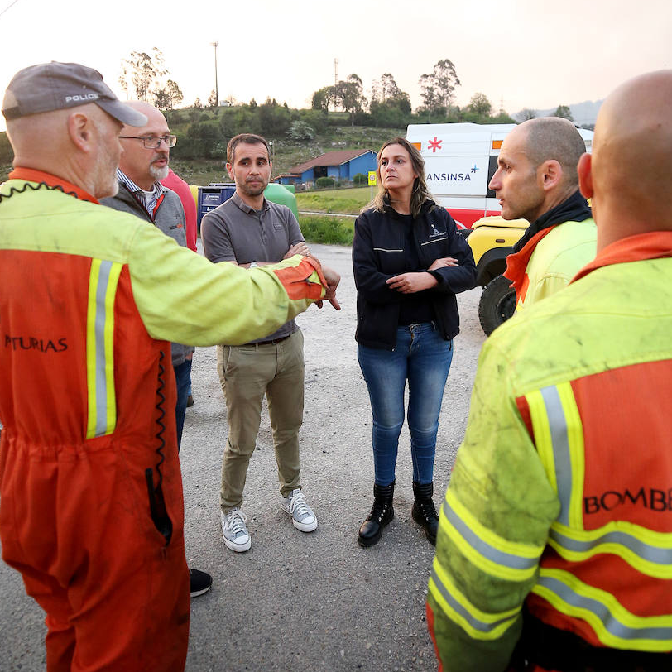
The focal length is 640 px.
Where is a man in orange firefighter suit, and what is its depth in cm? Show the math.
Location: (544, 206)
Endpoints: (541, 119), (548, 295)
Size in pixels = √((548 − 541)² + (295 − 119)²) = 176 px
Physical size ≈ 54.5 cm
Depth = focal length × physical size / size in pixels = 640 × 54.5 / 176 = 198.2 cm
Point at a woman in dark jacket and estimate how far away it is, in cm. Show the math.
Location: (405, 323)
Endpoints: (371, 544), (408, 142)
Size in pixels = √((408 − 371)² + (544 − 142)²) = 404 px
Physical size ≈ 168.3 cm
Depth = focal length × physical size / size in pixels = 640 × 168.3 / 404 = 266.6 cm
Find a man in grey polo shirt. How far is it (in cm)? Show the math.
Location: (266, 356)
Endpoints: (249, 134), (249, 547)
Size in pixels = 547 − 134 = 413 px
Physical size ≈ 174.1 cm
Depth = focal length × physical size / size in pixels = 640 × 174.1 / 413 = 269.8 cm
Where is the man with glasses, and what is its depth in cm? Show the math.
Location: (170, 222)
Endpoints: (139, 103), (207, 590)
Size in pixels = √((207 − 139)² + (590 − 103)²) = 492 px
Physical size ≈ 183.3 cm
Depth = focal length × physical size / size in pixels = 640 × 183.3 / 492 = 238.4 cm
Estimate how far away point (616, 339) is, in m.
1.08
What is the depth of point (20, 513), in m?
1.50
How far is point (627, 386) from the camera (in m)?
1.06
